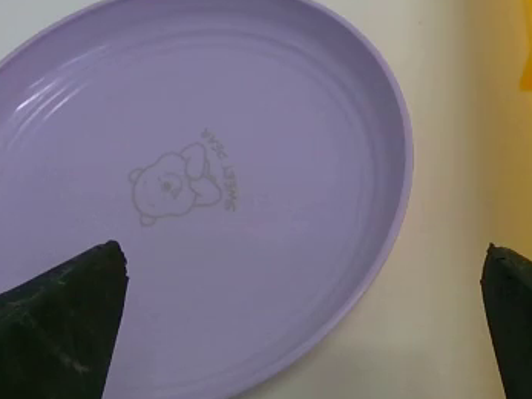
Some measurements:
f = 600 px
Operator: With respect to the gripper, is the purple plate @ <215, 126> located on the left or on the right?
Robot: left
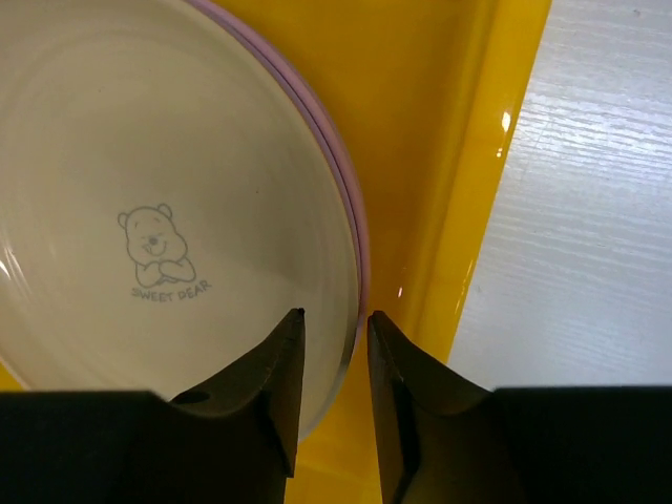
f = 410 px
Operator: With respect to the gripper, is the yellow bin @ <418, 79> located on the left or on the right?
Robot: right
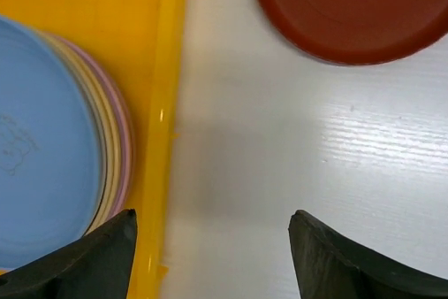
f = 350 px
Operator: With respect to the gripper, is the light blue plate @ <15, 149> located on the left or on the right?
Robot: left
